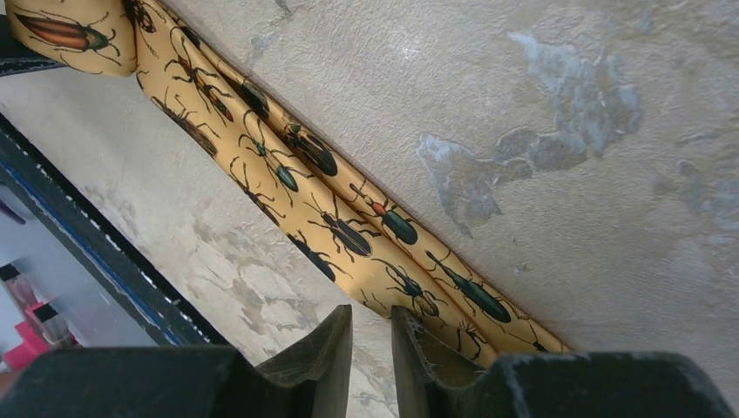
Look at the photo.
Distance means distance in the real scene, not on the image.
The distance separating the spot at (x=147, y=333) and the spot at (x=562, y=222) is roughly 41.8 centimeters.
The 3D distance between the spot at (x=403, y=130) and the spot at (x=504, y=281) comes to 5.7 centimeters.
From the spot at (x=660, y=21) to the spot at (x=221, y=74) it is 12.9 centimeters.
In this image, the depth of the spot at (x=562, y=222) is roughly 10.0 centimeters.
Between the spot at (x=660, y=21) and the spot at (x=221, y=74), the nearer to the camera turns out to be the spot at (x=660, y=21).
